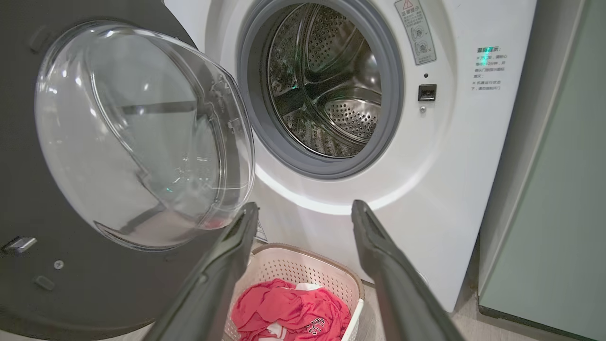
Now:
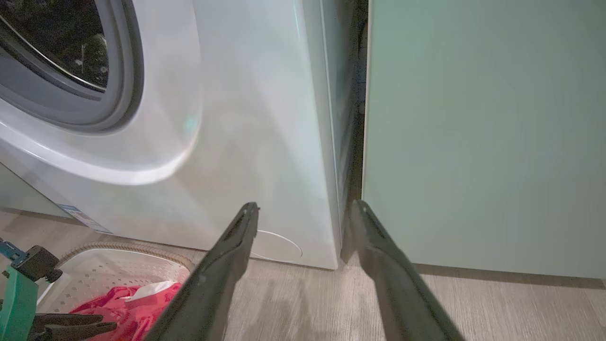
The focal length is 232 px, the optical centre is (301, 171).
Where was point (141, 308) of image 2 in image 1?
[306, 296]
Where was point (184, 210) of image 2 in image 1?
[349, 236]
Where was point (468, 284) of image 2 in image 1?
out of view
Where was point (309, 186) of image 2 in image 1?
[462, 238]
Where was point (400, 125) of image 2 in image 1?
[537, 213]
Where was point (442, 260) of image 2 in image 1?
[549, 319]
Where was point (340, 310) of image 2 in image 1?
out of view
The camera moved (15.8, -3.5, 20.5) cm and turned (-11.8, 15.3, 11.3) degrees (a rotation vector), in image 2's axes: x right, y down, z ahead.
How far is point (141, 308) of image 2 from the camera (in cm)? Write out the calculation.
In image 1: (306, 296)
Lens distortion: small
With the camera's turn undone = (306, 296) rotated by (11.8, -15.3, -11.3) degrees = (264, 244)
Parallax in x = 264 - 141 = 123 px
Pixels from centre = 264 - 301 = -37 px
Depth = (focal length * move right - pixels from centre * move ahead) / parallax = (232 * 15.8 - (-37) * 20.5) / 123 = (3665.6 - (-758.5)) / 123 = 4424.1 / 123 = 36.0 cm
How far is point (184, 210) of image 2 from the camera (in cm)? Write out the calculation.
In image 1: (349, 236)
Lens distortion: small
With the camera's turn undone = (349, 236) rotated by (11.8, -15.3, -11.3) degrees = (293, 182)
Parallax in x = 293 - 184 = 109 px
Pixels from centre = 293 - 301 = -8 px
Depth = (focal length * move right - pixels from centre * move ahead) / parallax = (232 * 15.8 - (-8) * 20.5) / 109 = (3665.6 - (-164)) / 109 = 3829.6 / 109 = 35.1 cm
